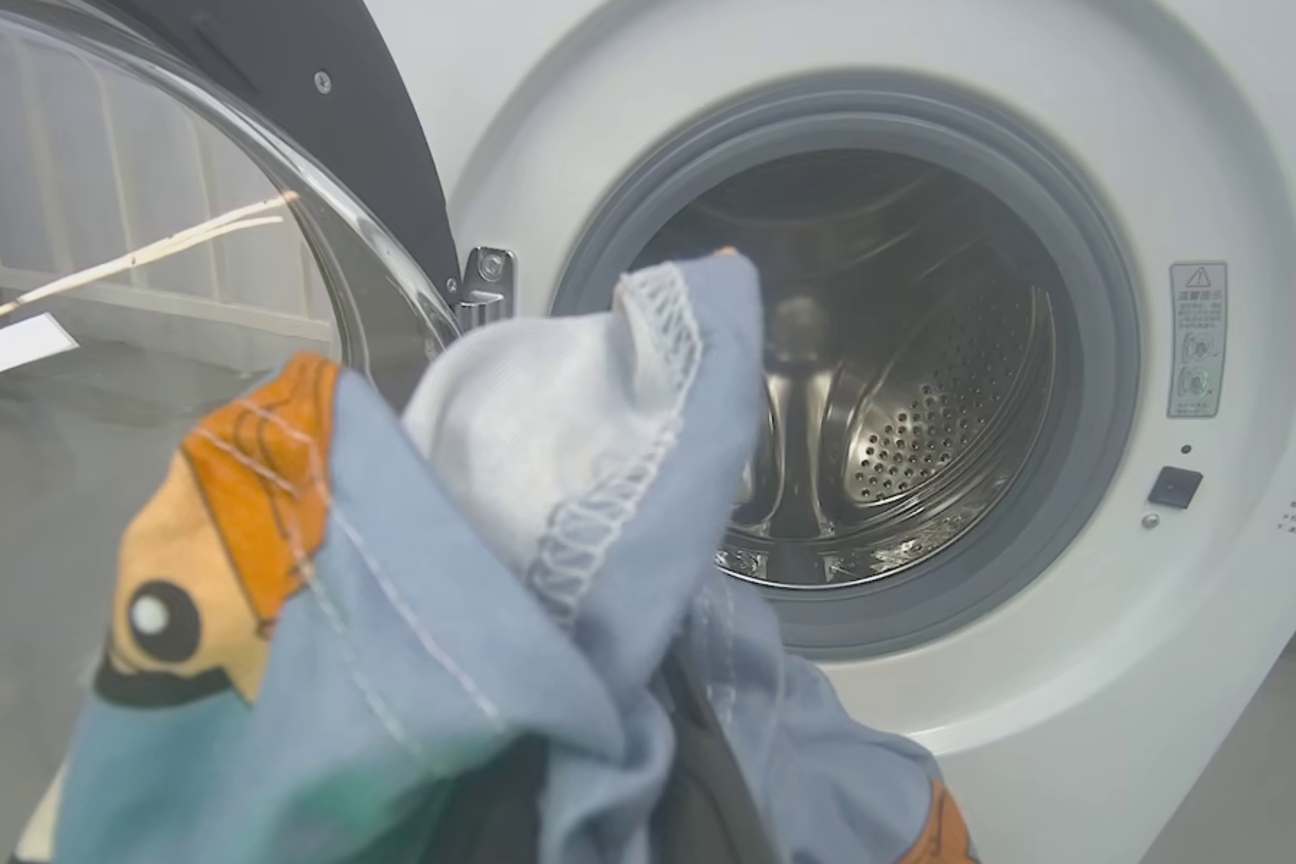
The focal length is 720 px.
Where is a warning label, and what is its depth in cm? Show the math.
Location: (1201, 277)
Edges: (1197, 417), (1199, 263)
Size in the image = √((1199 − 1197)² + (417 − 263)²) = 154 px
Physical size ≈ 7.7 cm
Depth = focal length × physical size ÷ size in the image = 720 × 7.7 ÷ 154 = 36.0 cm
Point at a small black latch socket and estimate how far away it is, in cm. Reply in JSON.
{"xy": [1175, 486], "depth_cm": 37.0}
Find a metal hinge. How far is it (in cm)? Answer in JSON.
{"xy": [482, 274], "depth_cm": 37.6}
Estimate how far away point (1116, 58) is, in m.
0.298
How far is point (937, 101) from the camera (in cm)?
31.8
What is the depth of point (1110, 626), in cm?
40.7
